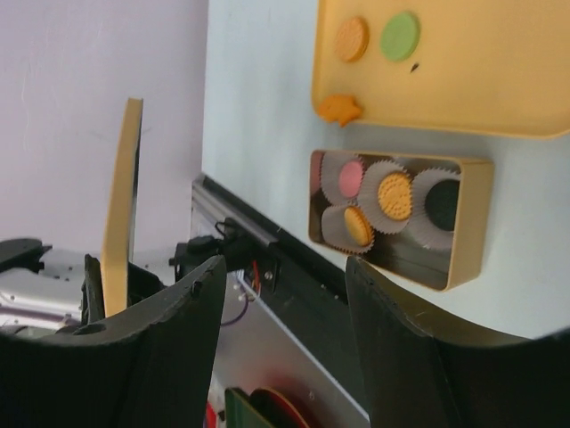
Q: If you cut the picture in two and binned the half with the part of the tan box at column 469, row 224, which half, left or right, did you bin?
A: right
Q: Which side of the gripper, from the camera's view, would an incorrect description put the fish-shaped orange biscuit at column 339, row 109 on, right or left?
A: left
